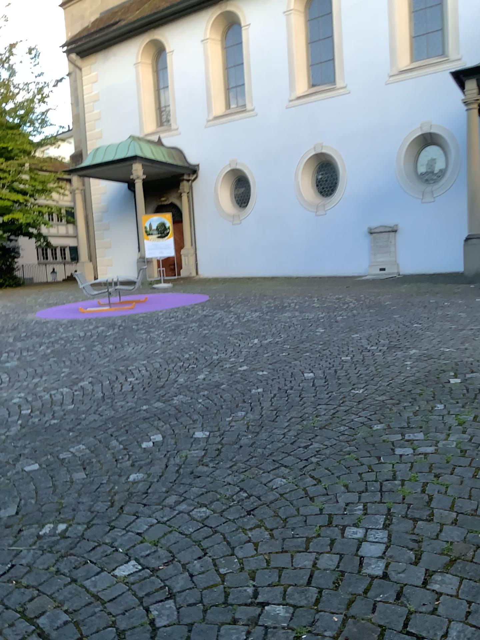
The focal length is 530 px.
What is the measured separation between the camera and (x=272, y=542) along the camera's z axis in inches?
84.4

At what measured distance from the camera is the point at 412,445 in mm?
2920

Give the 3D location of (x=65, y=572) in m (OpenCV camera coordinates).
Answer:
(-0.69, 1.03, 2.11)

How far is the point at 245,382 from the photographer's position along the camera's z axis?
4.69 meters

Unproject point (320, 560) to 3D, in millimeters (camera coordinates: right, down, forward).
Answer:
(303, 924, 1988)

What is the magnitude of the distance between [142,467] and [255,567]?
123cm

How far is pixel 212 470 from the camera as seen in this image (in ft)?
9.62

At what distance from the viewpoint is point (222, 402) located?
417cm

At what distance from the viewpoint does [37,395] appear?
4.80 meters

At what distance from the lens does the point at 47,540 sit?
2.36 meters

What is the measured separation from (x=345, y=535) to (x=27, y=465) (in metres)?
2.04

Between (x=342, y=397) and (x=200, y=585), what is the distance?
224 centimetres

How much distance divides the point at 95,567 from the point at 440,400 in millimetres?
2475

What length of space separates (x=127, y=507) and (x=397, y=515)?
1.26 metres

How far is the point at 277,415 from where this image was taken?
3738 millimetres

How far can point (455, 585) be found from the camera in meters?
1.78

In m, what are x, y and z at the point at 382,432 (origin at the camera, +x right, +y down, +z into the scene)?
(0.86, 0.71, 3.17)
